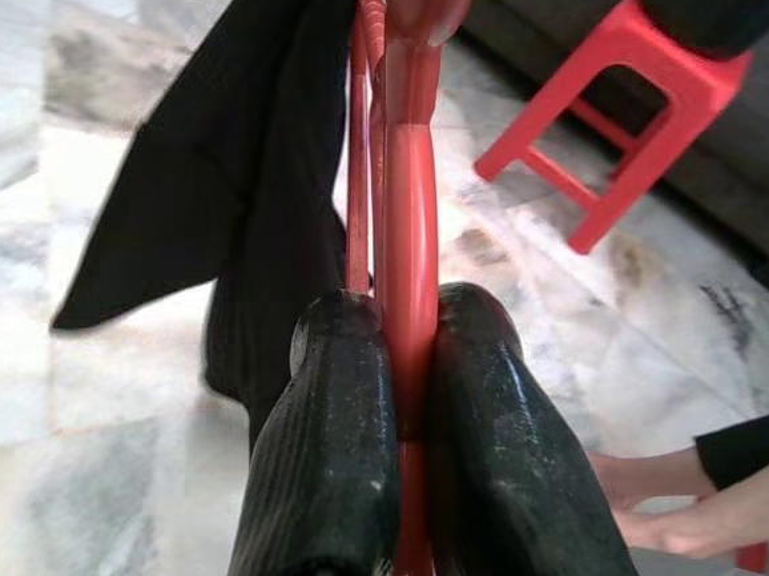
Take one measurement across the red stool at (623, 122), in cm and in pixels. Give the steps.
Physical size ≈ 29.6 cm
Edge pixels: (561, 66), (671, 164)
Apparent size = sqrt((671 - 561)^2 + (164 - 66)^2) = 147 px
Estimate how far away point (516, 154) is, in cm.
121.5
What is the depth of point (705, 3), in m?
0.914
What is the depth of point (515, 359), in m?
0.068
